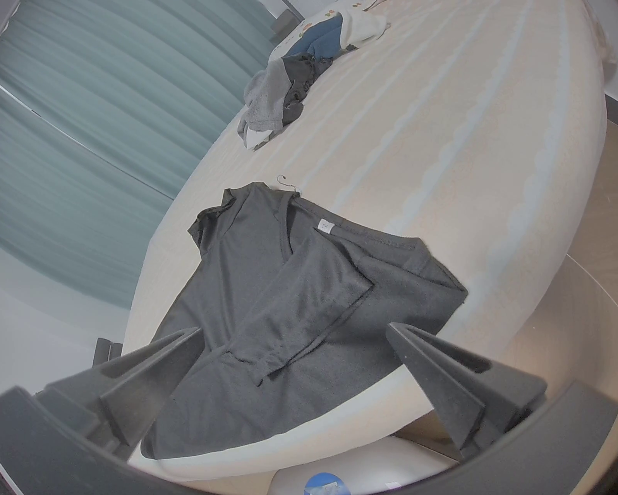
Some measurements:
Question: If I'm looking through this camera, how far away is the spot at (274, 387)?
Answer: ~0.166 meters

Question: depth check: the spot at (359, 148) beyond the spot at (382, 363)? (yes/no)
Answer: yes

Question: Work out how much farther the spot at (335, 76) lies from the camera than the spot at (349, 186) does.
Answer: ~0.150 meters

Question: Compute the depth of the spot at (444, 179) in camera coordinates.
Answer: ~0.144 meters

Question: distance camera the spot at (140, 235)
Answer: ~1.534 meters

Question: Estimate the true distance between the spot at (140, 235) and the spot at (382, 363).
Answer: ~2.185 meters

